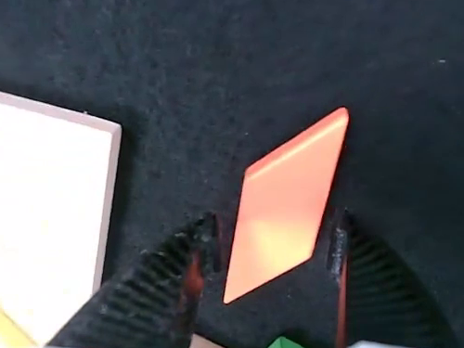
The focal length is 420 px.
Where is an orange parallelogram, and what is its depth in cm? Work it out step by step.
Pixel: (284, 208)
Endpoints: (240, 193), (323, 216)
Size in the image = √((323 - 240)² + (216 - 193)²) = 86 px
Actual size ≈ 2.8 cm
Depth = focal length · actual size / size in the image = 420 · 2.8 / 86 = 13.7 cm
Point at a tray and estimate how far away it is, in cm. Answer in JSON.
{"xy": [34, 186], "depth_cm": 13.6}
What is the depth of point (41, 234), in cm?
14.4
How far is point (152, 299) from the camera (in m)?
0.094
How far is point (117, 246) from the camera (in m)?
0.148
